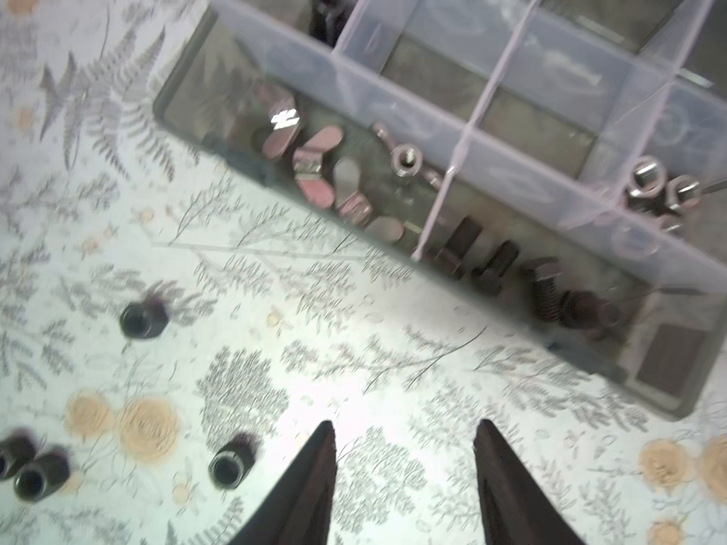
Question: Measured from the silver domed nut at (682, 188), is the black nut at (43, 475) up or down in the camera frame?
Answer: down

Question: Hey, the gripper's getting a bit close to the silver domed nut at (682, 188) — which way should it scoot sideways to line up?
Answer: right

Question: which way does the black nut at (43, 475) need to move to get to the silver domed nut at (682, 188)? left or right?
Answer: right

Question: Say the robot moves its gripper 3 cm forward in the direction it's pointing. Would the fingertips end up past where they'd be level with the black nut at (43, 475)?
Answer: Nope

